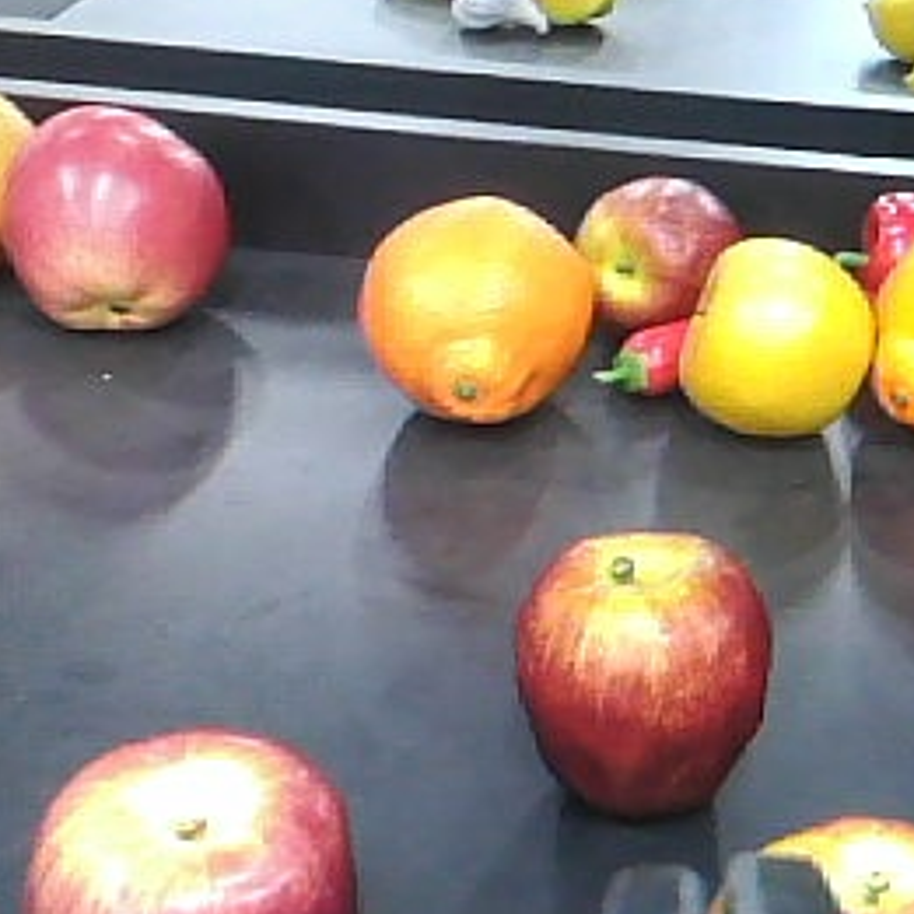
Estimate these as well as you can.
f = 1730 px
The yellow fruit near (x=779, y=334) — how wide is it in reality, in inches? about 2.9 inches
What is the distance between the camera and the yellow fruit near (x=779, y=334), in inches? about 27.4 inches
